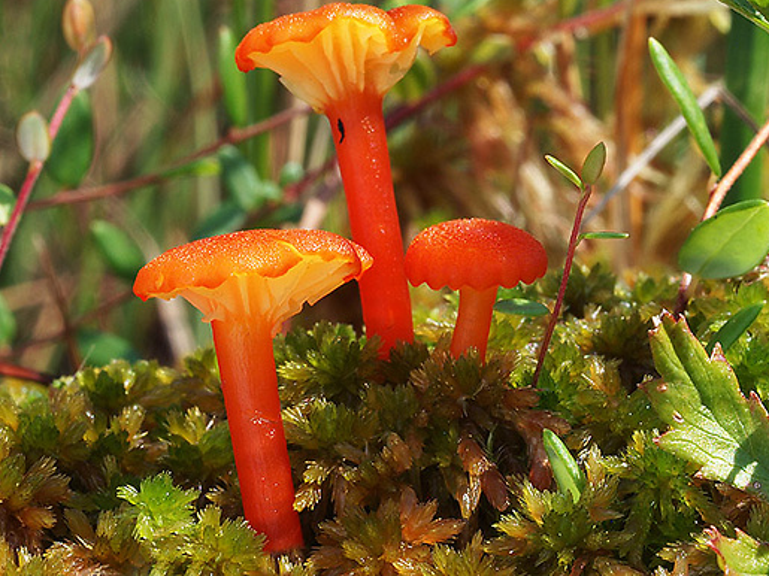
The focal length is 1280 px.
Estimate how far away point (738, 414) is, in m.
0.102
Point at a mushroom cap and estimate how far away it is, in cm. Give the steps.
Location: (253, 273)
Endpoints: (136, 282), (372, 261)
Size in pixels = sqrt((372 - 136)^2 + (282 - 261)^2) = 237 px
True size: about 1.9 cm
Distance = focal length * true size / size in pixels = 1280 * 1.9 / 237 = 10.3 cm
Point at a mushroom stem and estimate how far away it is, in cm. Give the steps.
Location: (374, 215)
Endpoints: (353, 93), (394, 343)
Size in pixels = sqrt((394 - 353)^2 + (343 - 93)^2) = 253 px
True size: about 2.4 cm
Distance = focal length * true size / size in pixels = 1280 * 2.4 / 253 = 12.1 cm
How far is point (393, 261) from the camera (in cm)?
12.1
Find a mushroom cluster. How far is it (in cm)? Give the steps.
Location: (323, 258)
Endpoints: (251, 523), (399, 8)
Size in pixels = sqrt((399 - 251)^2 + (523 - 8)^2) = 536 px
True size: about 4.6 cm
Distance = focal length * true size / size in pixels = 1280 * 4.6 / 536 = 11.0 cm
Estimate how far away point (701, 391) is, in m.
0.102
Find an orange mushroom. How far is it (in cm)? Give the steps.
Location: (354, 114)
Endpoints: (333, 3), (396, 340)
Size in pixels = sqrt((396 - 333)^2 + (340 - 3)^2) = 343 px
True size: about 3.2 cm
Distance = focal length * true size / size in pixels = 1280 * 3.2 / 343 = 11.9 cm
